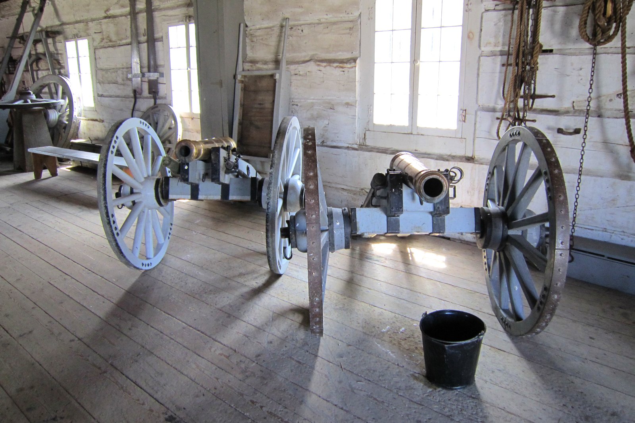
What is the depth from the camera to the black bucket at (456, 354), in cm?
189.8
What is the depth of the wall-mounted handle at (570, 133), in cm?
299.4
